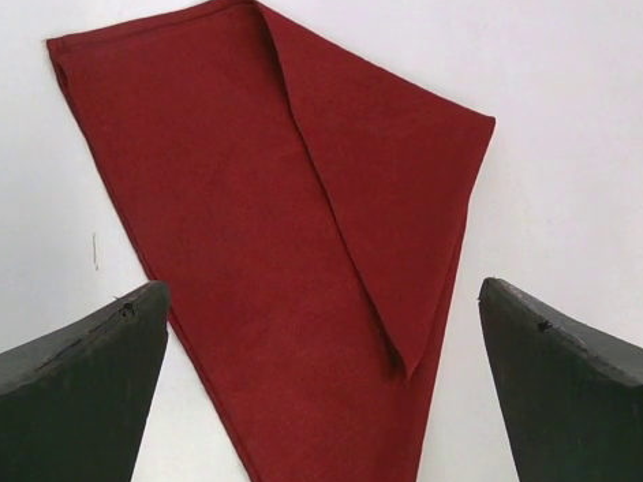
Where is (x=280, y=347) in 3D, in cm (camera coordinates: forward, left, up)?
(38.5, 2.9, -7.6)

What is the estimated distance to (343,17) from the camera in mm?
465

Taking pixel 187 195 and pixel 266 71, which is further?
pixel 266 71

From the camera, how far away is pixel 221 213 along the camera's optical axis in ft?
1.286

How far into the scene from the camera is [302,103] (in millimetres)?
429

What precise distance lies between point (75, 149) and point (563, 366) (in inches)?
13.94

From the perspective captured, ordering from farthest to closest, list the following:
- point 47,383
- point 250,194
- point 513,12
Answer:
point 513,12, point 250,194, point 47,383

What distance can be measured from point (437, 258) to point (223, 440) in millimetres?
217

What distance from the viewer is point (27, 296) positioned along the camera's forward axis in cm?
33.9

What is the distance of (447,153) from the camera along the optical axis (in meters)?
0.466

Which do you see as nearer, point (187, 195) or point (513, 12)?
point (187, 195)

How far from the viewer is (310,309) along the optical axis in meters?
0.399

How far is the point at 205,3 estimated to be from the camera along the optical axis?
42.0cm

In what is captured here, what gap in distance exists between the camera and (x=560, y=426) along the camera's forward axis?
0.099 m

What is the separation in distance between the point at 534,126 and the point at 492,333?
1.421 ft

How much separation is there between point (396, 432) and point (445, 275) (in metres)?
0.130

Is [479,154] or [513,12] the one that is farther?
[513,12]

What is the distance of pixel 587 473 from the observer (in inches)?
3.51

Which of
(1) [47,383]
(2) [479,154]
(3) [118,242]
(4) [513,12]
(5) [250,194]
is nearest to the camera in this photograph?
(1) [47,383]

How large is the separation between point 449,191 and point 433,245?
5.1cm

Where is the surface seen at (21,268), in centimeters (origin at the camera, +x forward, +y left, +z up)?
(34.1, 19.1, -1.7)

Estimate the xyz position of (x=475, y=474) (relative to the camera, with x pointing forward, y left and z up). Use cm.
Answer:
(41.9, -12.1, -18.3)

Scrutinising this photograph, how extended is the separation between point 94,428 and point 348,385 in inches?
12.08
